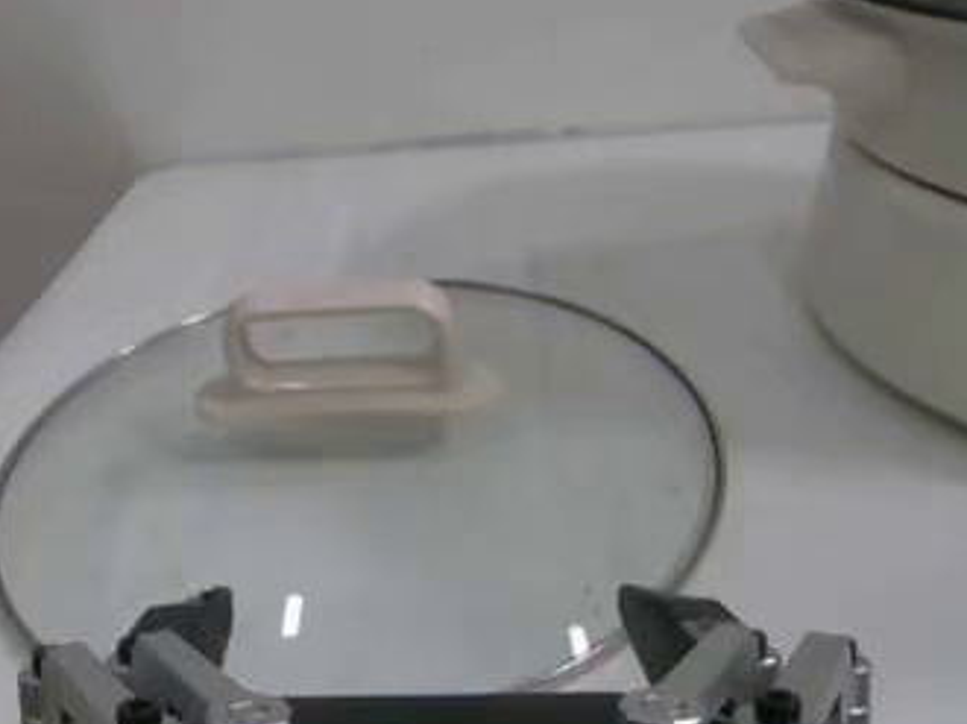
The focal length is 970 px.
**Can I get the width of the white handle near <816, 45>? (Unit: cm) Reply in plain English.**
I'd estimate 3.0 cm.

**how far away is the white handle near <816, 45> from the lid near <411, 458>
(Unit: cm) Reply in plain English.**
approx 21.5 cm

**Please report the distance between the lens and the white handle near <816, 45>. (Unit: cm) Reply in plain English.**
It's 35.1 cm away.

